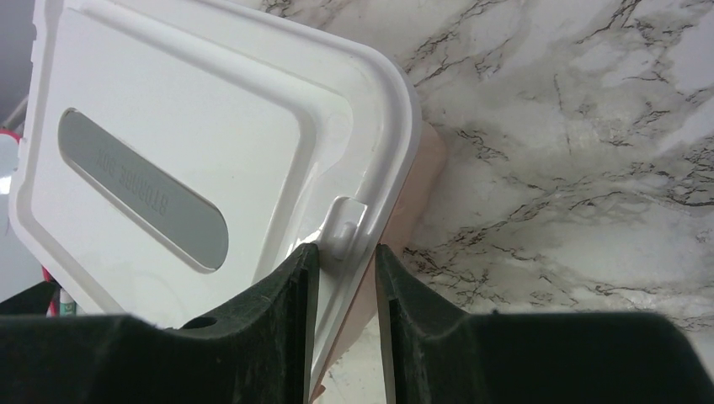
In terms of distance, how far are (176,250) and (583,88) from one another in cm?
26.0

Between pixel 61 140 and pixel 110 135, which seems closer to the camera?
pixel 110 135

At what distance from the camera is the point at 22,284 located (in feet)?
1.941

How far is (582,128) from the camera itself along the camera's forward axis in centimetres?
23.2

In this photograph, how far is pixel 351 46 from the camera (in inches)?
5.94

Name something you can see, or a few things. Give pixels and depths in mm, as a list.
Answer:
- white lid (168, 84): 187 mm

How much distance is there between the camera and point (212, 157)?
0.173 meters

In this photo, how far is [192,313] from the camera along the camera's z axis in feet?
0.608

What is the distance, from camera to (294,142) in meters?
0.151

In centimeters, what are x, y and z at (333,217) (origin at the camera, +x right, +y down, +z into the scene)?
(-1.0, 0.5, 14.7)

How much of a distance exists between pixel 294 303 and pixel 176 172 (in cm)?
12.5

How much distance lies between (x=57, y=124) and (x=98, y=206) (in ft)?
0.238

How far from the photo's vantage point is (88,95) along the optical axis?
224 millimetres

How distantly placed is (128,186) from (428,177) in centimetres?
19.9

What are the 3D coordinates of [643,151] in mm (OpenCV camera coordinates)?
(171, -32, 217)

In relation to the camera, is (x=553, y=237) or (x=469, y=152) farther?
(x=469, y=152)

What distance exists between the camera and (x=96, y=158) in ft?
0.732

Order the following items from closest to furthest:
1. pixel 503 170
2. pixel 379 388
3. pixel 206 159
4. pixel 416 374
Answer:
pixel 416 374 < pixel 206 159 < pixel 503 170 < pixel 379 388
